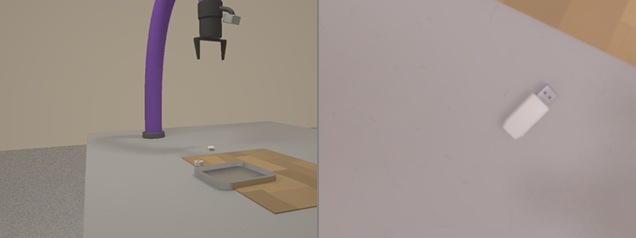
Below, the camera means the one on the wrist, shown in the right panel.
[request] What distance separates the point at <383, 129> from the camera? Tell me briefly.
[reply] Somewhere near 15.2 inches.
[request] depth from camera for the USB stick at <529, 112>
Tell me briefly.
[reply] Roughly 14.3 inches from the viewpoint.
[request] At what distance from the camera does the point at <475, 109> appear? Answer in a sentence.
[reply] Its depth is about 14.8 inches.
[request] depth of the point at <583, 119>
Answer in a sentence.
[reply] That's 14.5 inches.
[request] I want to know how far the USB stick at <529, 112> is from the point at <383, 129>. Tell me briefly.
[reply] Straight line: 4.6 inches.
[request] Please verify whether the lens is less than 6 inches from the point at <523, 174>.
[reply] no
[request] Could you work out the distance between the point at <475, 109> and the point at <523, 174>? Tell me briefly.
[reply] 2.6 inches or so.
[request] Depth of the point at <444, 59> from the viewer? Tell me briefly.
[reply] Maybe 14.5 inches.
